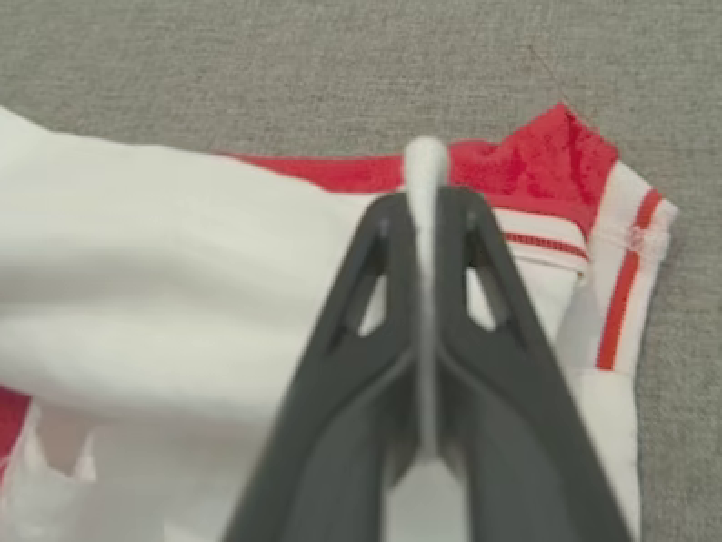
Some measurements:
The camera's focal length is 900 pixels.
Question: how far is the surface at x=688, y=215 from the surface at x=635, y=140 in real life
(Unit: millimeters)
Answer: 25 mm

Question: How far would I have to move to get from the surface at x=199, y=297 to the surface at x=626, y=355 in a straight line in millimeters?
Answer: 87 mm

Question: Kindly provide the distance between the surface at x=108, y=533 and the surface at x=131, y=22. (Unit: millimeters)
Answer: 171 mm

Question: What is the distance between the camera and the surface at x=635, y=140 in millimeters?
Answer: 213 mm

Question: Is the surface at x=657, y=93 at less than 400 mm from the camera? (Y/N)
Answer: Y

Question: Checking: how far is the surface at x=688, y=215 from my camera right now in millimeters?
Answer: 199 mm

